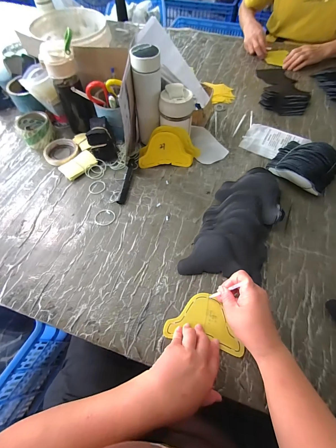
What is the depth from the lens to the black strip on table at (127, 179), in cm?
58.3
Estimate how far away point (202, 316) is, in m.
0.41
